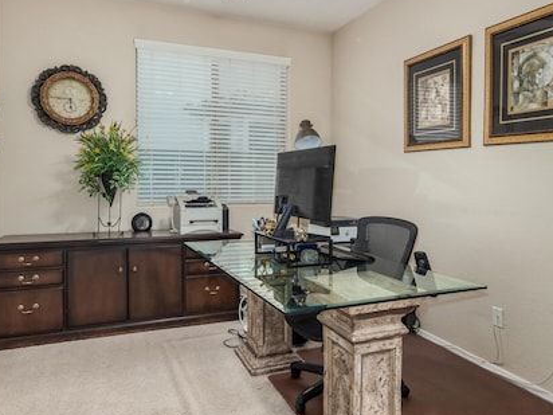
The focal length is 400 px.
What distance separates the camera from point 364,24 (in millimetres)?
3885

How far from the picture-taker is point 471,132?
2817mm

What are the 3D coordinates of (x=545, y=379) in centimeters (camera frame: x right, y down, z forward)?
(155, 98, 242)

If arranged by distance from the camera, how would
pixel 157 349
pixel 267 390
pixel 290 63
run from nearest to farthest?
1. pixel 267 390
2. pixel 157 349
3. pixel 290 63

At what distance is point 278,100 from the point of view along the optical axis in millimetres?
4266

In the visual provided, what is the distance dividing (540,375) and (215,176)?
2.99 meters

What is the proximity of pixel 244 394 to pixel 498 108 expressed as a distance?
2397mm

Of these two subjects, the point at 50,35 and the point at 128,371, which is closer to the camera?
the point at 128,371

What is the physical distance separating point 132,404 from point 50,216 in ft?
6.39

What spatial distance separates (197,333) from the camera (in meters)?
3.28

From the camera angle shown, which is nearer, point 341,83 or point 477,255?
point 477,255

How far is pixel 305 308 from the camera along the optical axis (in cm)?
146

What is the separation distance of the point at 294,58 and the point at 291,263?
2.87m

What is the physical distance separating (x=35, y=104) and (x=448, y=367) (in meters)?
3.81

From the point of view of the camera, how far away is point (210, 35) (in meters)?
3.87

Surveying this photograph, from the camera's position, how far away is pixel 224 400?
2.30m

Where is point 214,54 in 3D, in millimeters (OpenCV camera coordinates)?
(-633, -1550, 3884)

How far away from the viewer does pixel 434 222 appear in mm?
3151

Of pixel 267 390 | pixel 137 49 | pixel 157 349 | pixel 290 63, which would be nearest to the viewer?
pixel 267 390

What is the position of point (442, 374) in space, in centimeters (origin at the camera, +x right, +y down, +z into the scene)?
(108, 108, 270)

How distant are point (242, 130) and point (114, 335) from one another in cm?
225

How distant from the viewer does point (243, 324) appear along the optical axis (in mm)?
3498

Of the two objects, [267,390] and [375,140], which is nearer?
[267,390]
